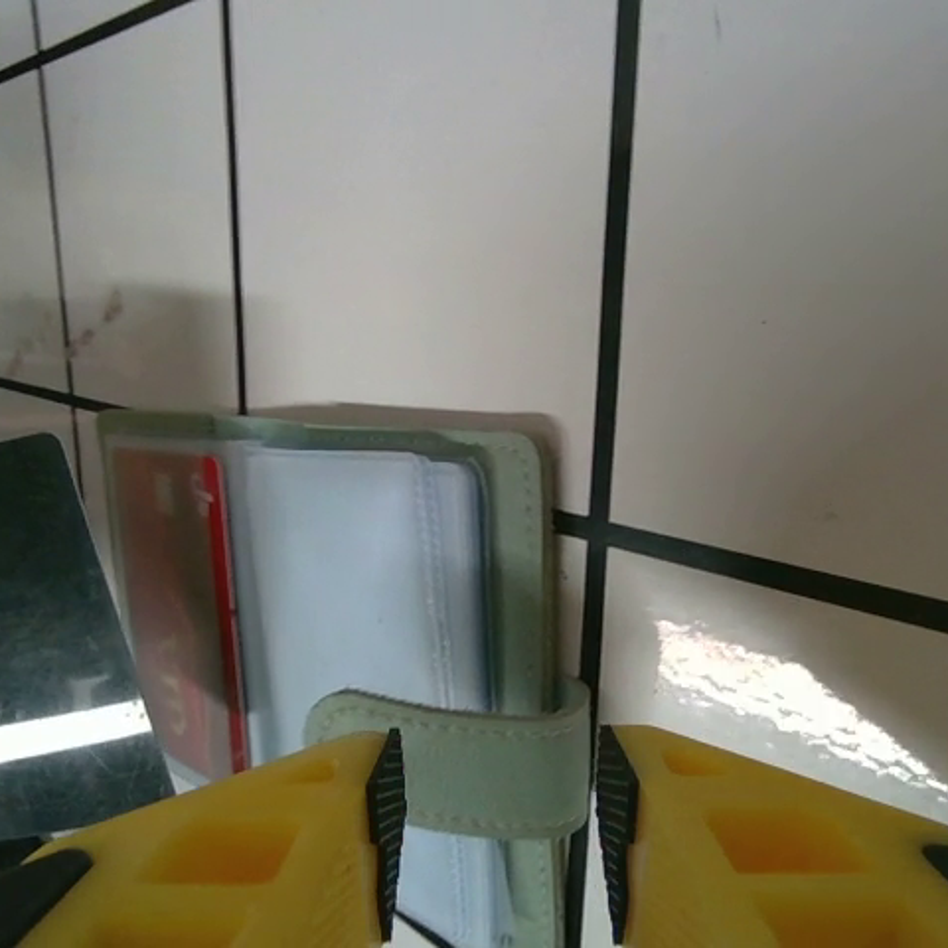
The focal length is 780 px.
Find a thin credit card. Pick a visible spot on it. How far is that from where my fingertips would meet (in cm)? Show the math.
Where the fingertips would meet: at (500, 770), depth ≈ 9.3 cm
Thin credit card: at (170, 494), depth ≈ 19.4 cm
Forward = object depth − fingertip depth = 19.4 − 9.3 = 10.1 cm
Right of the fingertips ≈ -8.0 cm
Down from the fingertips ≈ -3.1 cm
Distance = √(forward² + right² + down²) = √(10.1² + (-8.0)² + (-3.1)²) = 13.3 cm
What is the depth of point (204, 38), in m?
0.171
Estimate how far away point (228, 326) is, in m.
0.183
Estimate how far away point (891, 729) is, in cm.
9.8
